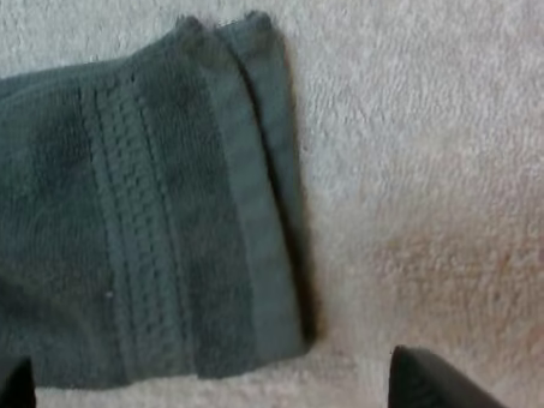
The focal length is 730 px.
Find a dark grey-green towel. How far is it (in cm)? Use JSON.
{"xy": [90, 220], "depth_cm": 30.0}
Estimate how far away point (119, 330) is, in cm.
29.4
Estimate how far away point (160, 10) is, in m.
0.31
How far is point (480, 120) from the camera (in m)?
0.26
